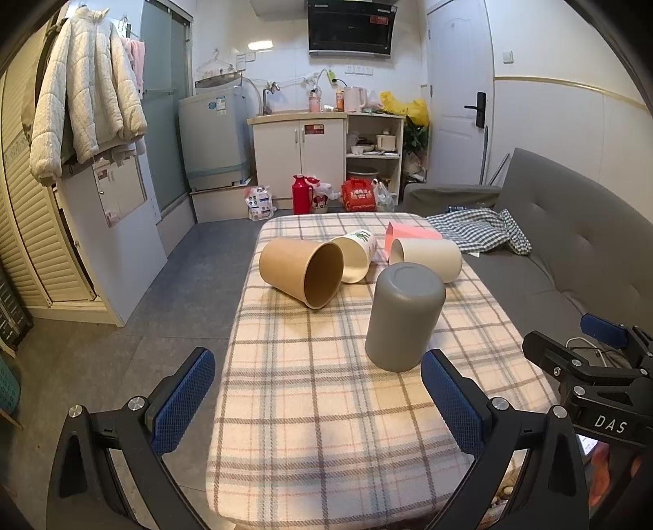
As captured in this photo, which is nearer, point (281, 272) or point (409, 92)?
point (281, 272)

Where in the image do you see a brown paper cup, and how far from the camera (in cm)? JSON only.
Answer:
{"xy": [302, 270], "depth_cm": 29.0}

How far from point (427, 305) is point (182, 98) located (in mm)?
2356

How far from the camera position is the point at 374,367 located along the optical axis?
0.260 metres

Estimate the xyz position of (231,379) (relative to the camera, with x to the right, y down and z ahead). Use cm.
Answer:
(-9.3, 11.0, 24.8)

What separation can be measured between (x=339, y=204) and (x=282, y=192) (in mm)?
482

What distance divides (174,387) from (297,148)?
198.8 centimetres

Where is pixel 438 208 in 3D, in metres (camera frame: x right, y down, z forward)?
(0.595, -0.345, 1.091)

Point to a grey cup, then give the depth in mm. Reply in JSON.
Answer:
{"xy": [403, 316], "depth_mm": 208}

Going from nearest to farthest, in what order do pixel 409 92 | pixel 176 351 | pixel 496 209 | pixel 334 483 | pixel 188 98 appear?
1. pixel 334 483
2. pixel 176 351
3. pixel 496 209
4. pixel 188 98
5. pixel 409 92

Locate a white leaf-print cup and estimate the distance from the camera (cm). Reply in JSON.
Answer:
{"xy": [357, 254], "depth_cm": 35.3}

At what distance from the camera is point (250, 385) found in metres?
0.243

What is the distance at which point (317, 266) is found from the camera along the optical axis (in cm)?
37.0

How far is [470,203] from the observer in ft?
3.510

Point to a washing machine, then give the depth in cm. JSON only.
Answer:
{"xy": [214, 140], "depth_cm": 156.9}

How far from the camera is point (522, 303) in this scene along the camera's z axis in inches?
23.66

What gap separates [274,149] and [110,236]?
134.8 cm

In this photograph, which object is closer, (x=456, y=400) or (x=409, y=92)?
(x=456, y=400)

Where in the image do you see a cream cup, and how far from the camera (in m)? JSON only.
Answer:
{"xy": [427, 253], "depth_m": 0.331}

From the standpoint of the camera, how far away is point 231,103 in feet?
4.611

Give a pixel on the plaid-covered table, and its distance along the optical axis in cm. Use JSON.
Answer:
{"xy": [326, 407], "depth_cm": 22.3}

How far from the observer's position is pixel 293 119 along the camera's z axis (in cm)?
161.5

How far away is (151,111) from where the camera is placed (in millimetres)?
1117
